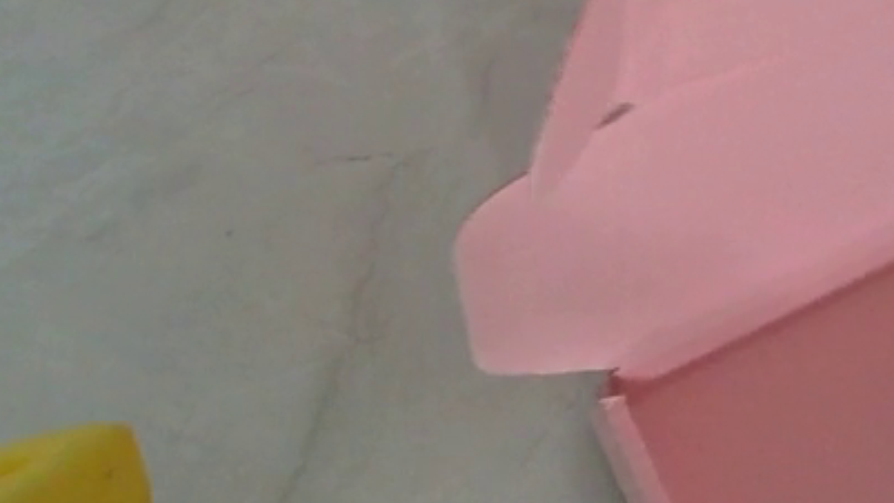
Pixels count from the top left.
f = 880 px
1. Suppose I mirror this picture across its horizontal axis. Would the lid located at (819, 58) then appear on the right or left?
right
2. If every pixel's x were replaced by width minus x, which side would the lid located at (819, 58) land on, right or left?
left
